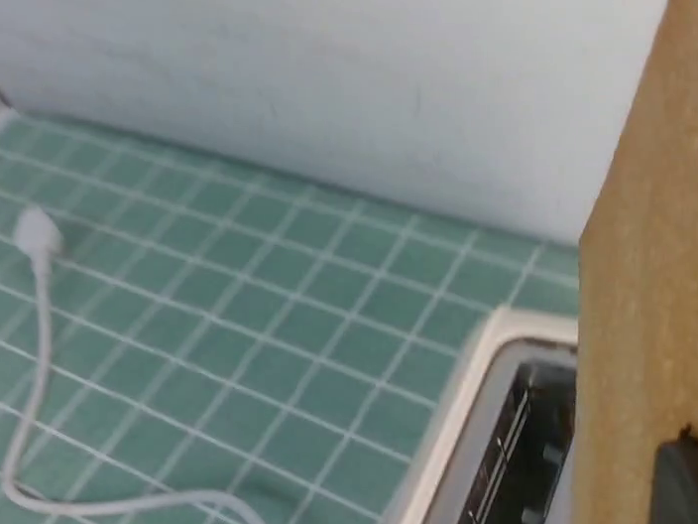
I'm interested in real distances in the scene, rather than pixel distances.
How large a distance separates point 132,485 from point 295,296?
0.17 m

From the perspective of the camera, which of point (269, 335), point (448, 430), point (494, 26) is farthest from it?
point (269, 335)

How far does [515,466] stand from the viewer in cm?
33.6

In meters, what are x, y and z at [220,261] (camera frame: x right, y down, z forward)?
(-0.099, 0.000, 0.704)

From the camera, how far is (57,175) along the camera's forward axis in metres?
0.84

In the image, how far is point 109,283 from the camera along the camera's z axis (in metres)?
0.72

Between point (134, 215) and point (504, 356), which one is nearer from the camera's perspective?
point (504, 356)

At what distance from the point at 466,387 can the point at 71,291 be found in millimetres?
455

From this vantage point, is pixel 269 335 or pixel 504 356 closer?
pixel 504 356

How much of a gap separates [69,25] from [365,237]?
303 millimetres

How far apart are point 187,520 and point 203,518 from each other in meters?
0.01

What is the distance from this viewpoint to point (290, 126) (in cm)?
69.0

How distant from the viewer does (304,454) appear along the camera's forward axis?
1.854 ft

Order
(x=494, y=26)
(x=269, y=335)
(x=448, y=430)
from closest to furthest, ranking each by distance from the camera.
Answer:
1. (x=448, y=430)
2. (x=494, y=26)
3. (x=269, y=335)

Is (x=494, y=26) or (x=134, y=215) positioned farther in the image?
(x=134, y=215)

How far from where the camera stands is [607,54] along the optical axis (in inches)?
18.40

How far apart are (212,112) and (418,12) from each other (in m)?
0.26

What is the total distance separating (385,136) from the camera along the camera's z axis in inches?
24.98

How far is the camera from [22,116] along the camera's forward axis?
931 mm

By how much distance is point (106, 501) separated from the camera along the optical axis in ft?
1.88

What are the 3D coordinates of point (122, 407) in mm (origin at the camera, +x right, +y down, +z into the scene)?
(-156, 101, 628)

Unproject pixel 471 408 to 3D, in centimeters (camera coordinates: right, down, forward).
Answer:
(4.8, 5.7, 34.8)

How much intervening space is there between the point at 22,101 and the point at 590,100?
622mm
